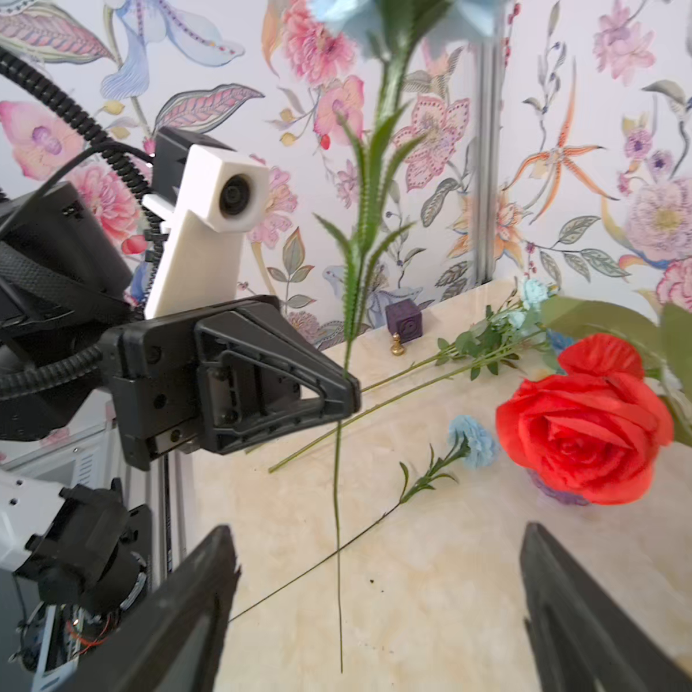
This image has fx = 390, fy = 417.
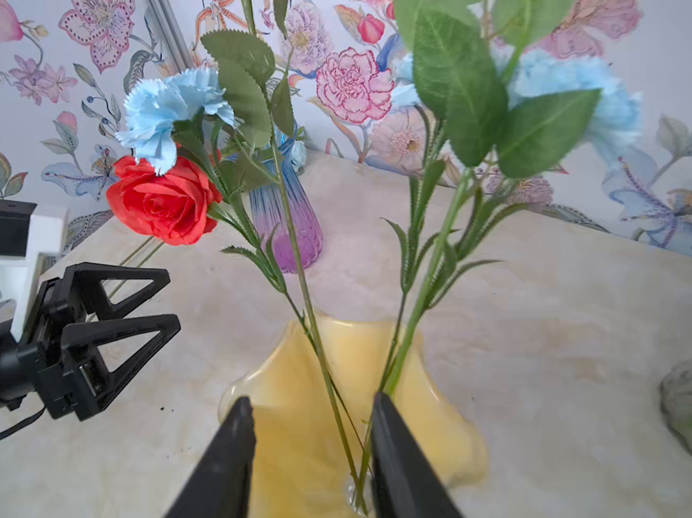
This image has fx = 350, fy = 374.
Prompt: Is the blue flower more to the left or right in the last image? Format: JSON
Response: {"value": "left"}

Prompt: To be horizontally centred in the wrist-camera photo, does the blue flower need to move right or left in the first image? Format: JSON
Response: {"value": "left"}

